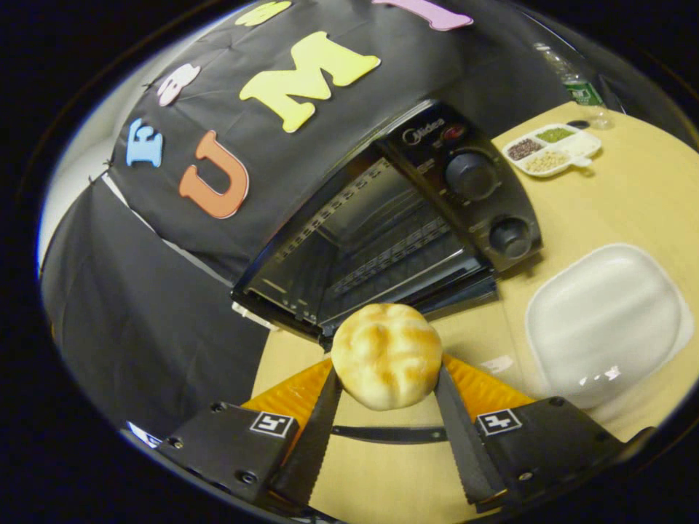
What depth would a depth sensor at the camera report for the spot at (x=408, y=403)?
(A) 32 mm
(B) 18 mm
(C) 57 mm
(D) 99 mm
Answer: (D)
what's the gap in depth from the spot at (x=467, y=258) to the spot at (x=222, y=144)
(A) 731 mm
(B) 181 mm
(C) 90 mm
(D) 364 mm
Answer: (D)
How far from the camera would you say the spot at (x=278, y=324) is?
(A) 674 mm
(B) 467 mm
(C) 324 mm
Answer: (C)
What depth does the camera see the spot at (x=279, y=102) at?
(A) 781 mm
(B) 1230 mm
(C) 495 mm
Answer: (C)
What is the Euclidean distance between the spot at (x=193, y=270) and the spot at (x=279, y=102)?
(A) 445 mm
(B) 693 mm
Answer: (B)
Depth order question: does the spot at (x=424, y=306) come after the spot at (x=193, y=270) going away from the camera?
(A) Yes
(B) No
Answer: (B)
